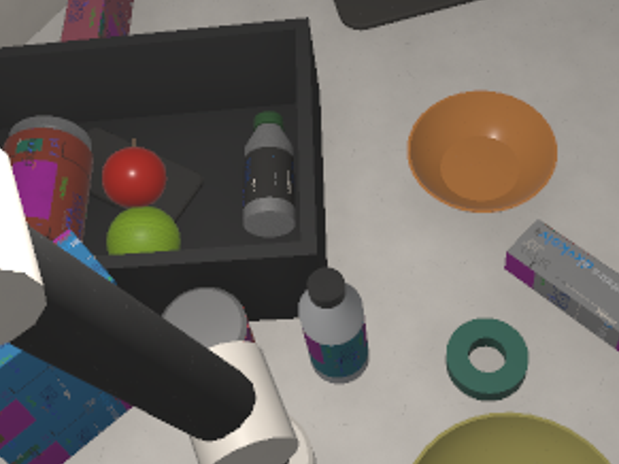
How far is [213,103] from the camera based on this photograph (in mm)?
1058

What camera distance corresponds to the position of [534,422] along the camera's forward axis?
831 mm

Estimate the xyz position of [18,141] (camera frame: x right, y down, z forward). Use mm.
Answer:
(-281, -87, 957)

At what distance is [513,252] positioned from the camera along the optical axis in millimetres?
915

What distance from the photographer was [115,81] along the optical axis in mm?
1022

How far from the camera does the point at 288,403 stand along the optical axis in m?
0.903

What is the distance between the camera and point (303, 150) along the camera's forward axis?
0.890 m

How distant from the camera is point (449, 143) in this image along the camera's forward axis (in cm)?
101.5

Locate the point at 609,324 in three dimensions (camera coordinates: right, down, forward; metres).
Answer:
(0.252, 0.077, 0.873)

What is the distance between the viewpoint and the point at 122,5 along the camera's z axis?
1.115 m

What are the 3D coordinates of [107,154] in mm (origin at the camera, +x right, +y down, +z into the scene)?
(-212, -81, 1045)

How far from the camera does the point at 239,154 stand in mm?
1038
